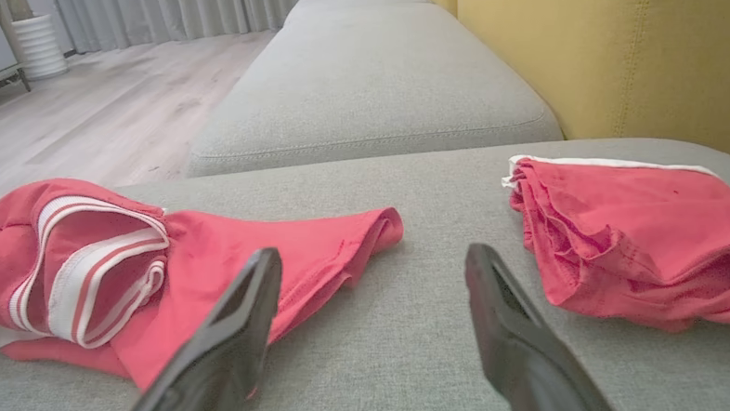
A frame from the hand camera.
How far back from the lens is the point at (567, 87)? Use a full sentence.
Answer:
The camera's distance to the point at (567, 87) comes out to 65.2 centimetres.
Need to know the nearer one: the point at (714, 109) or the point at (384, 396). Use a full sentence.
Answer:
Of the point at (714, 109) and the point at (384, 396), the camera is closer to the point at (384, 396).
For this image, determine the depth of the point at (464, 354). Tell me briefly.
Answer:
The point at (464, 354) is at a depth of 23.6 centimetres.
